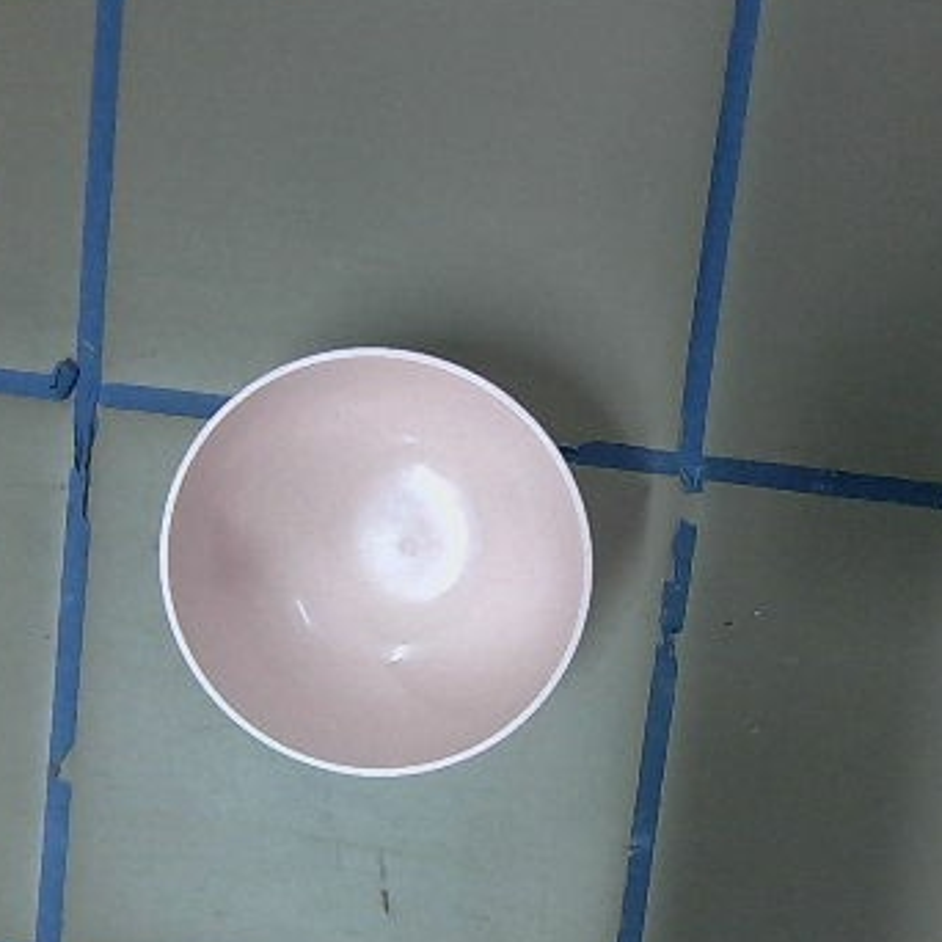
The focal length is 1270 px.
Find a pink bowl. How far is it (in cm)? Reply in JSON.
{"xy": [378, 535], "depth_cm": 49.8}
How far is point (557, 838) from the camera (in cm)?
52.0
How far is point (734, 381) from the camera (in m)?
0.493
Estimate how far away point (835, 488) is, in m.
0.498
